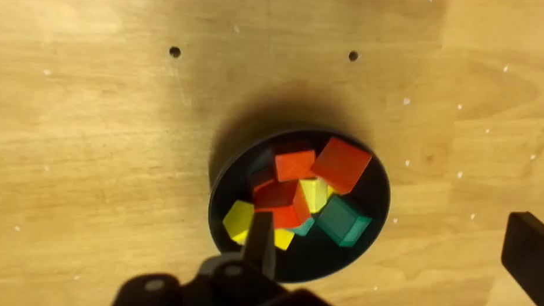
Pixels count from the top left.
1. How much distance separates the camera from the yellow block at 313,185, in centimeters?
40.5 centimeters.
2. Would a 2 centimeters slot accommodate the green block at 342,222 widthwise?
No.
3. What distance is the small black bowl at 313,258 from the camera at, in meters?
0.456 meters.
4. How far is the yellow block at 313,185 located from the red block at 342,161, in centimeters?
3.7 centimeters.
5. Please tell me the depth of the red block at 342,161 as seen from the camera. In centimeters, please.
39.3 centimeters.
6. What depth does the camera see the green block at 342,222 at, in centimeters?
43.0 centimeters.
